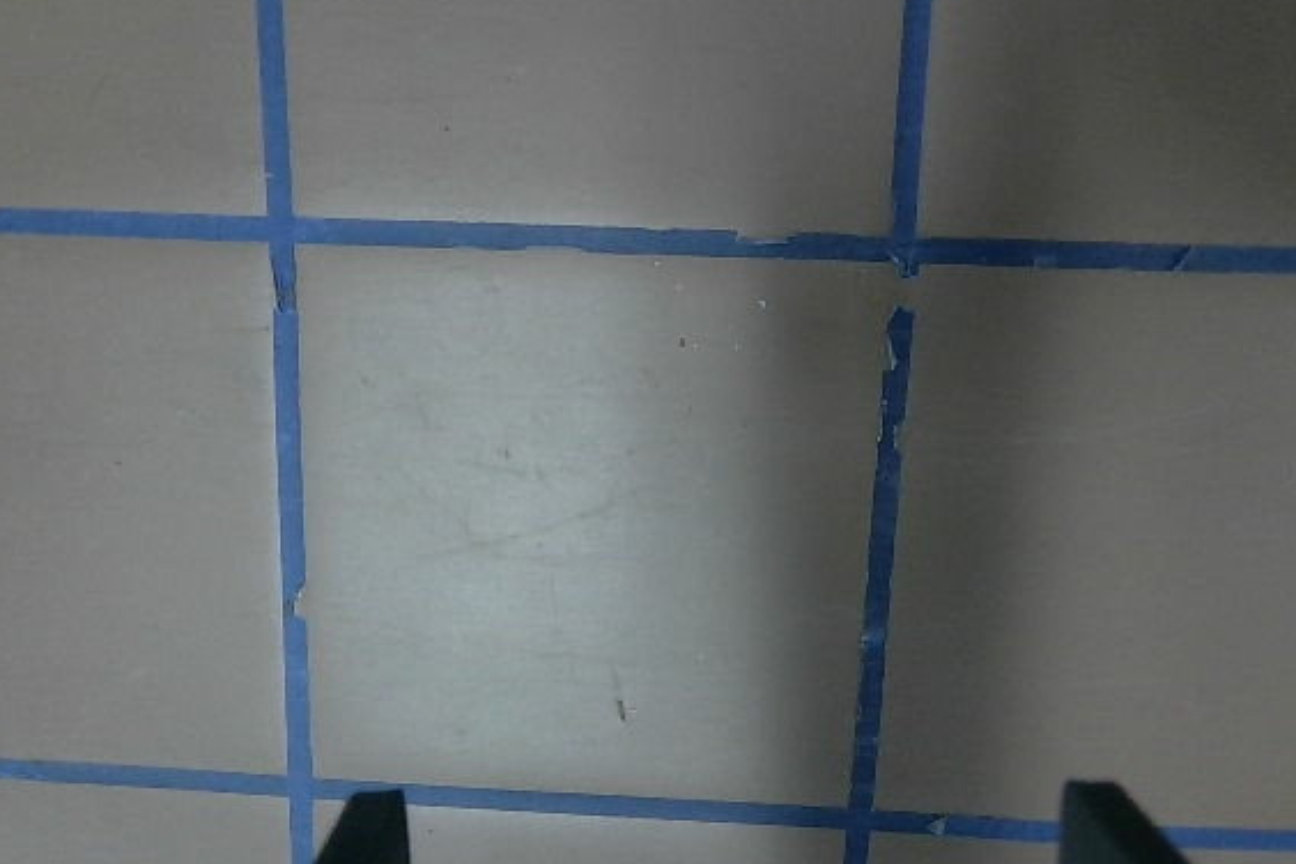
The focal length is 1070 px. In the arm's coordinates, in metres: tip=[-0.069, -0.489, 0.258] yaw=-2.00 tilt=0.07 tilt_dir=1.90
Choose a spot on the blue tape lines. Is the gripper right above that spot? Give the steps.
Blue tape lines: at (589, 237)
Spot straight below the gripper: (711, 468)
Error right in the picture ~ -0.046 m
Error up in the picture ~ 0.091 m
Picture right, in the arm's axes = (cos(yaw), sin(yaw)) = (cos(-2.00), sin(-2.00)) = (-0.416, -0.909)
Picture up, in the arm's axes = (-sin(yaw), cos(yaw)) = (0.909, -0.416)
Move = error right * picture right + error up * picture up = -0.046 * (-0.416, -0.909) + 0.091 * (0.909, -0.416) = (0.102, 0.004) m
Target = tip + move = (-0.069, -0.489) + (0.102, 0.004) = (0.033, -0.485) m
Length of the move = sqrt(0.102**2 + 0.004**2) = 0.102 m
Lined up (within 0.02 m)? 0.102 >= 0.02, so no
